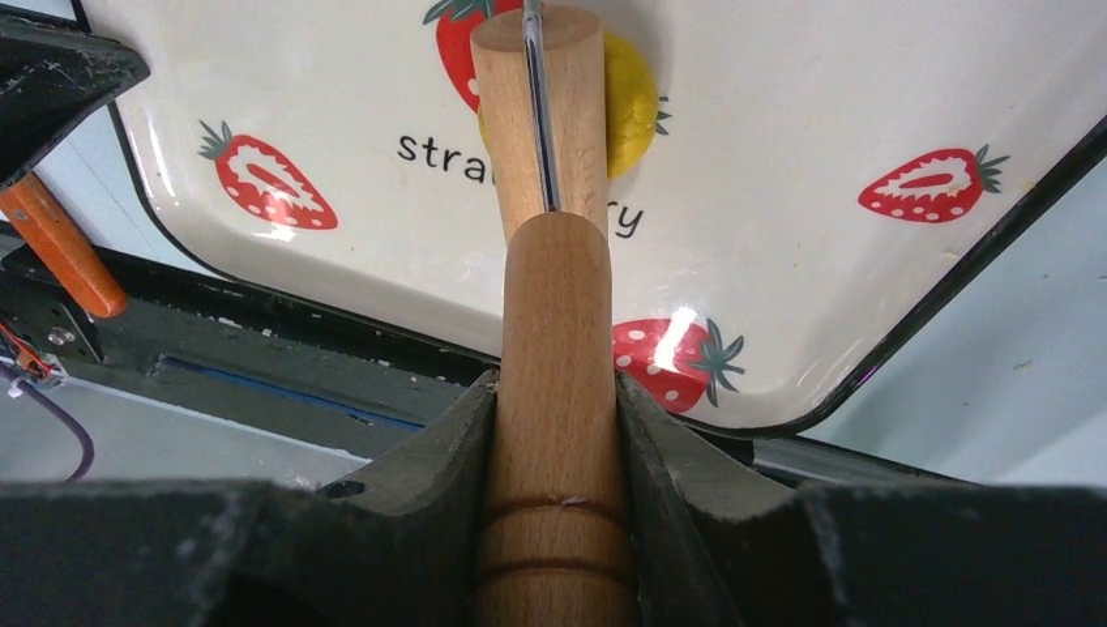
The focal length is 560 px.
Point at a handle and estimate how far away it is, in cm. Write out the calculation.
Position in the image: (33, 209)
Edges: (46, 263), (82, 235)
Size in pixels = √((82 − 46)² + (263 − 235)²) = 46 px
True size ≈ 2.6 cm
Depth = focal length × true size ÷ size in pixels = 560 × 2.6 ÷ 46 = 31.7 cm
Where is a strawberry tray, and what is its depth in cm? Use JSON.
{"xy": [843, 175], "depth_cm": 21.0}
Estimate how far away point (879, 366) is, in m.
0.258
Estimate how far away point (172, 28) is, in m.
0.221
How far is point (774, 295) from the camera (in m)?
0.254
